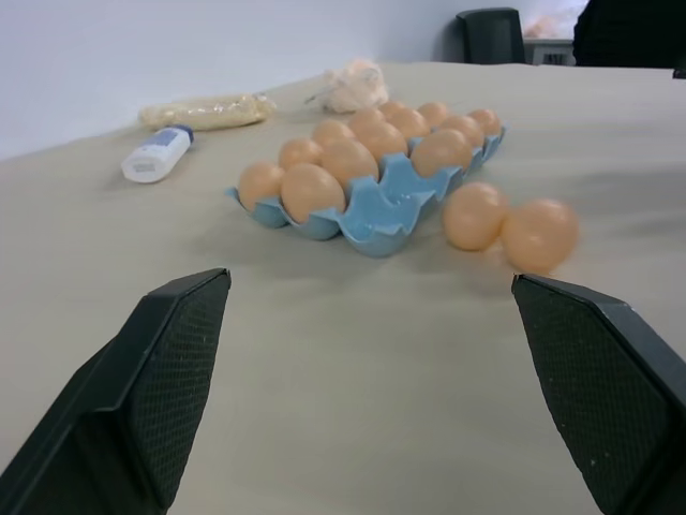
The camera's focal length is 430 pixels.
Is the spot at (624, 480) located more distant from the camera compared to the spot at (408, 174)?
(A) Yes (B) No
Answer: (B) No
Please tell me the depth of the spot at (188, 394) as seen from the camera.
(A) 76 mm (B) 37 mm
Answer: (A) 76 mm
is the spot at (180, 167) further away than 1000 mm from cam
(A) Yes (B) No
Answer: (B) No
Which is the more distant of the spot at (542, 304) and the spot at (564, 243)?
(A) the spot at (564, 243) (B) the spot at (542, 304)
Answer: (A) the spot at (564, 243)
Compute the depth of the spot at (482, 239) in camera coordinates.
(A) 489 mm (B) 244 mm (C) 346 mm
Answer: (B) 244 mm
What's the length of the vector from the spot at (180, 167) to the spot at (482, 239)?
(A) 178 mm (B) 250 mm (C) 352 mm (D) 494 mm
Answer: (C) 352 mm
